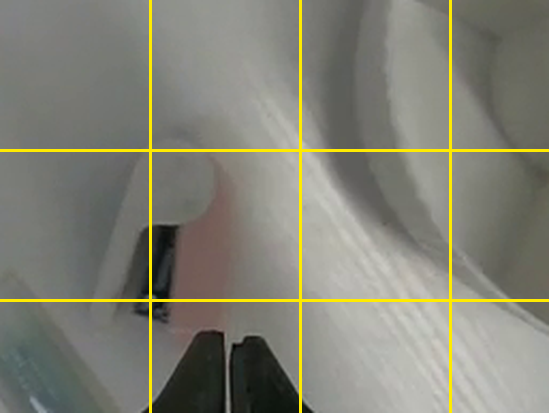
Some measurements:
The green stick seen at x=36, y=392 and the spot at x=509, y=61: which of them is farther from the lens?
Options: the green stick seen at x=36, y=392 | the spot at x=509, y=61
the green stick seen at x=36, y=392
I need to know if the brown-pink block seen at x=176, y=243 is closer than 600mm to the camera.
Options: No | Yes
Yes
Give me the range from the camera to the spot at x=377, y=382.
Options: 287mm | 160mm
287mm
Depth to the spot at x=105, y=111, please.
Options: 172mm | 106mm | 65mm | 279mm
279mm
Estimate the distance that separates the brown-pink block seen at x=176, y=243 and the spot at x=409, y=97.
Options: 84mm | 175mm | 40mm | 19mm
84mm
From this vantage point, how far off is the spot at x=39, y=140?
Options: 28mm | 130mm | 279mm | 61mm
279mm
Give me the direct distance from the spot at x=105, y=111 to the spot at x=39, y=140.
24mm.
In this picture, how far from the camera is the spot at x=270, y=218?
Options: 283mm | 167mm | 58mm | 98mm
283mm
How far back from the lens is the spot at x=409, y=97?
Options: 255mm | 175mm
255mm
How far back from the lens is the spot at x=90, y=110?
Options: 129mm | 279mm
279mm
